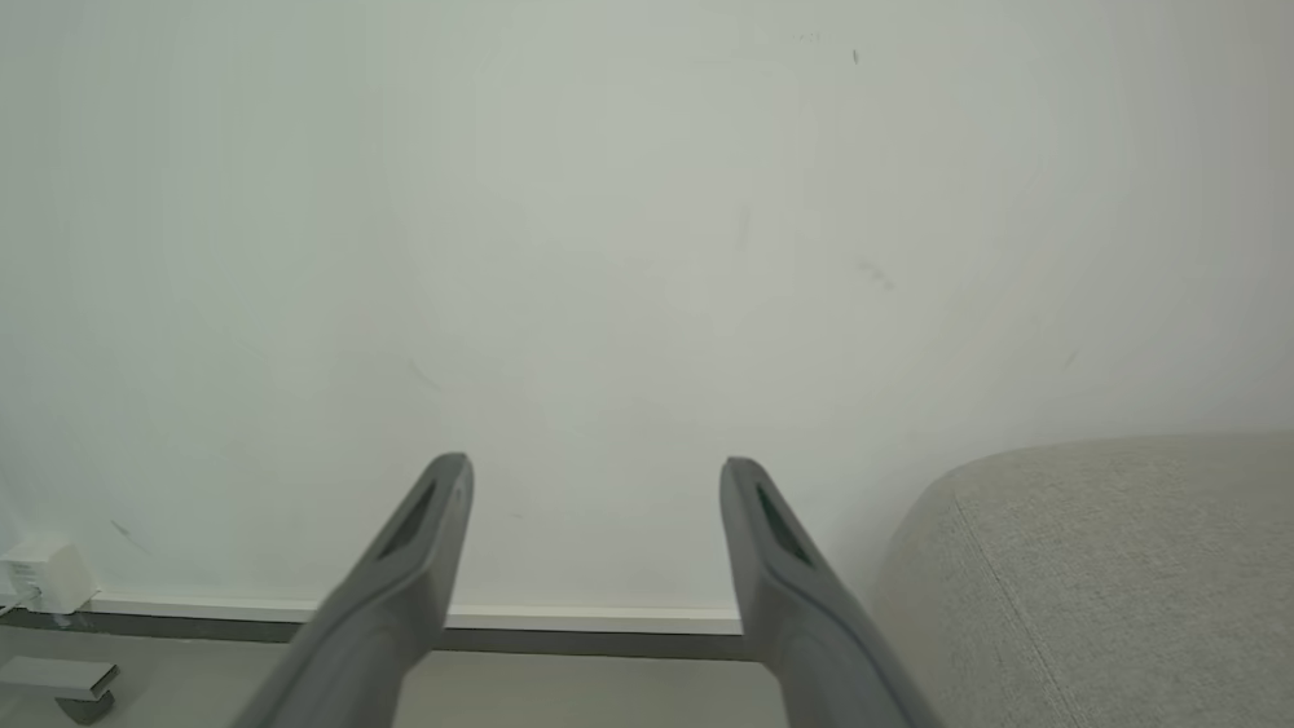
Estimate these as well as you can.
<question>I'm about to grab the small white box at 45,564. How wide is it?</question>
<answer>about 10.0 cm</answer>
